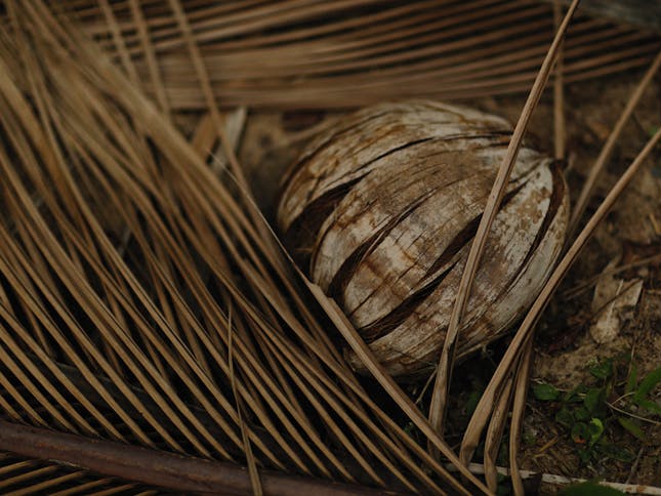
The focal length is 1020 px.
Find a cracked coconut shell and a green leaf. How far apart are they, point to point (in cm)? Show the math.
Cracked coconut shell: at (421, 226), depth ≈ 71.1 cm
Green leaf: at (657, 377), depth ≈ 71.3 cm
Difference in the image plane ≈ 19.5 cm
Depth difference = 71.3 - 71.1 = 0.2 cm
Distance = sqrt(difference in the image plane^2 + depth difference^2) = sqrt(19.5^2 + 0.2^2) = 19.5 cm
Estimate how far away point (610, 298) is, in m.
0.791
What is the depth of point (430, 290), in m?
0.714
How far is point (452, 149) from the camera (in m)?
0.740
